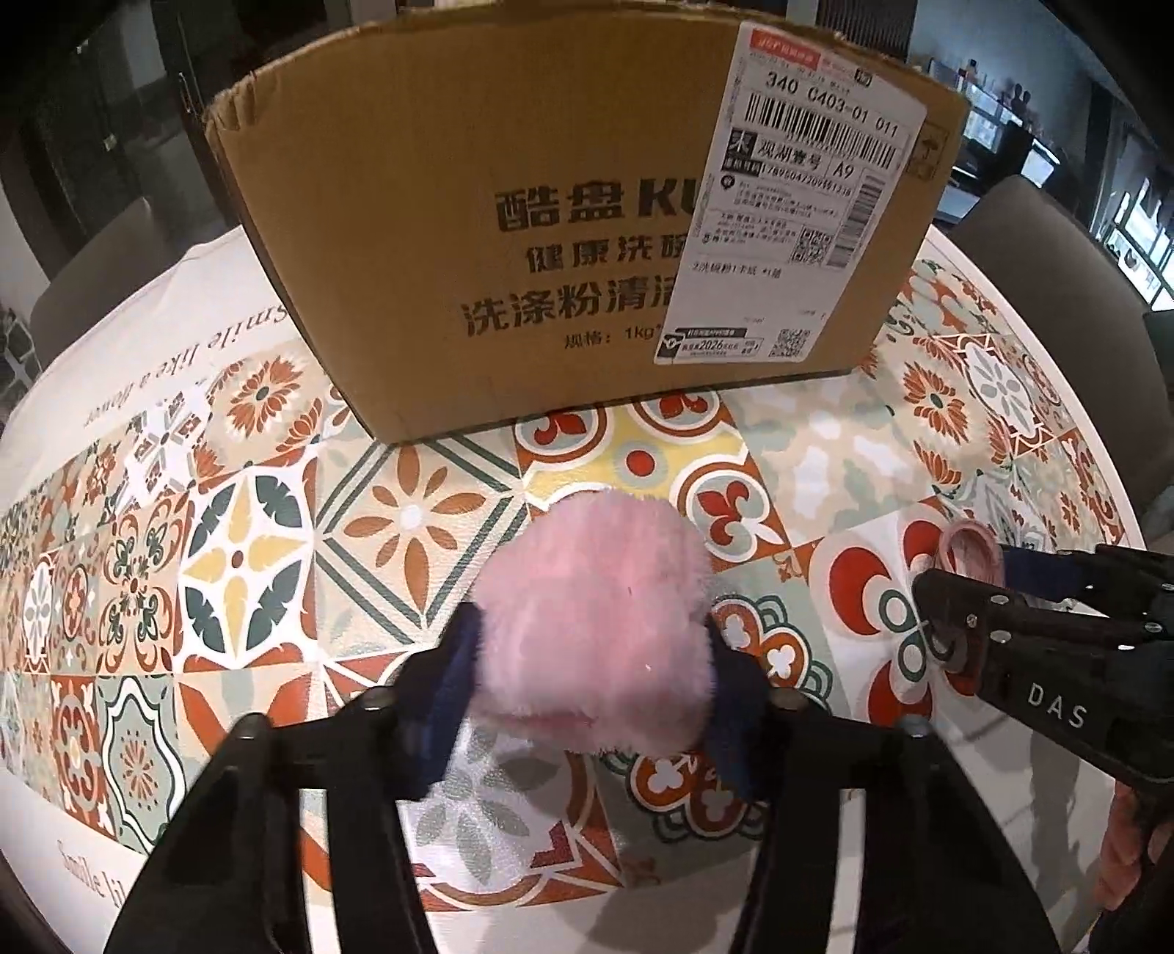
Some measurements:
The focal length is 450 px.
For the patterned tile cloth at (234, 555) to end up at the fluffy pink cloth at (593, 604), does it shift right or left? Answer: right
Horizontally in the image, is the cardboard box at (434, 177) on the left or the right of the patterned tile cloth at (234, 555)? Answer: right
Would the robot find the fluffy pink cloth at (593, 604) too wide for its fingers, which open to 3 cm? Answer: yes
Toward the cardboard box at (434, 177): does the patterned tile cloth at (234, 555) go closer to the camera or farther from the camera? Answer: closer
Imagine the robot picked up the patterned tile cloth at (234, 555) and placed it at the fluffy pink cloth at (593, 604). Would it have moved the object closer to the camera or farther from the camera? Answer: closer
Which is it in the photo: is the cardboard box at (434, 177) up or down from the fluffy pink cloth at (593, 604)? Answer: up
is the patterned tile cloth at (234, 555) down or up from the cardboard box at (434, 177) in the frame Answer: down
